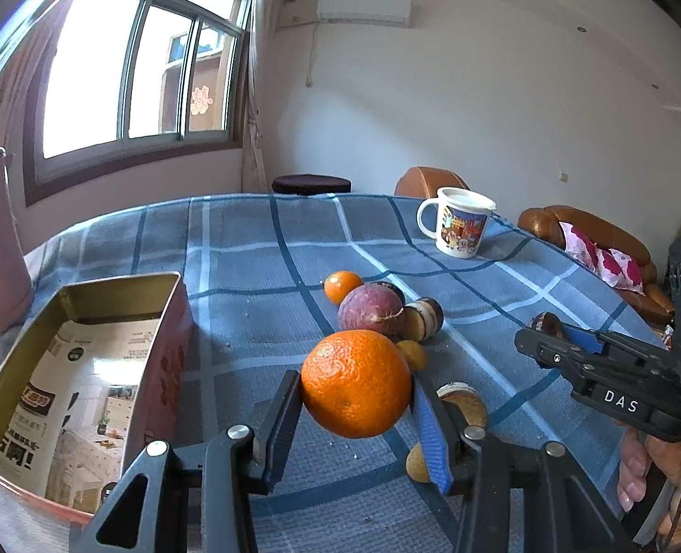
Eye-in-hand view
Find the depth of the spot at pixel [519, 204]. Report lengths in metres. 2.29
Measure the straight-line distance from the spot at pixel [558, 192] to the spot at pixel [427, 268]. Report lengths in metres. 2.80
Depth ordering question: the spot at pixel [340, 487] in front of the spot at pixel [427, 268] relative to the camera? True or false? True
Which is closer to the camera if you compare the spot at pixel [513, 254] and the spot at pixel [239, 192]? spot at pixel [513, 254]
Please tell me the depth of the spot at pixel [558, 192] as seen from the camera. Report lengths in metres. 2.12
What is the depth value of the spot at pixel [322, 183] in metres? 2.10
